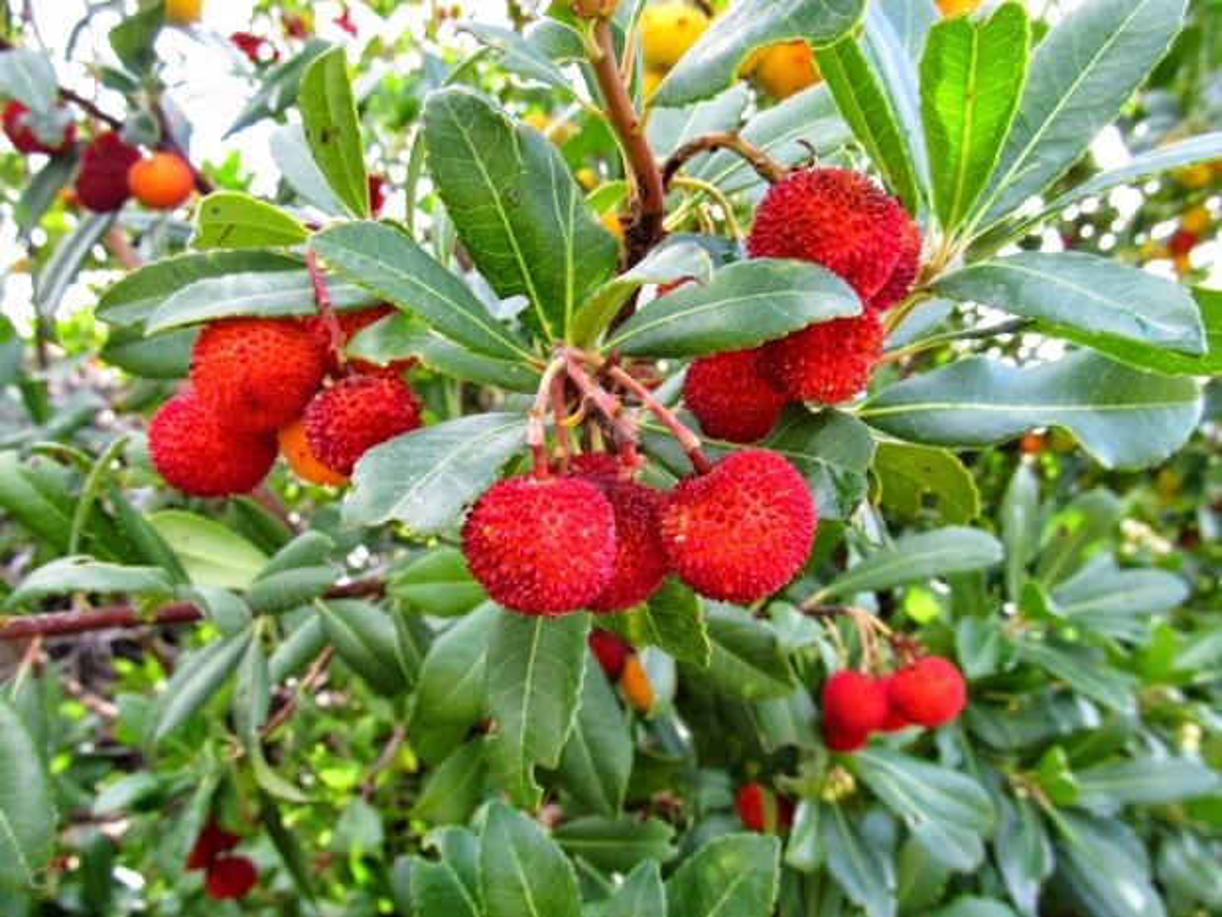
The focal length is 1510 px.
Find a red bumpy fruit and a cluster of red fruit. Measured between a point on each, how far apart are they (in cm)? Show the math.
Red bumpy fruit: at (832, 225), depth: about 20.6 cm
Cluster of red fruit: at (641, 533), depth: about 21.0 cm
Offset in the image plane: about 4.9 cm
Depth offset = 21.0 - 20.6 = 0.4 cm
Straight-line distance = sqrt(offset in the image plane^2 + depth offset^2) = sqrt(4.9^2 + 0.4^2) = 4.9 cm
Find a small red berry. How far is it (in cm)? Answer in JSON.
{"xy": [740, 527], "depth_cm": 20.2}
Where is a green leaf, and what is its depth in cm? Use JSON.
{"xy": [1043, 399], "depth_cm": 23.9}
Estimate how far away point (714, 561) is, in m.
0.201
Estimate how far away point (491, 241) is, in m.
0.213
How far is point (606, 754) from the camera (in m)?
0.312
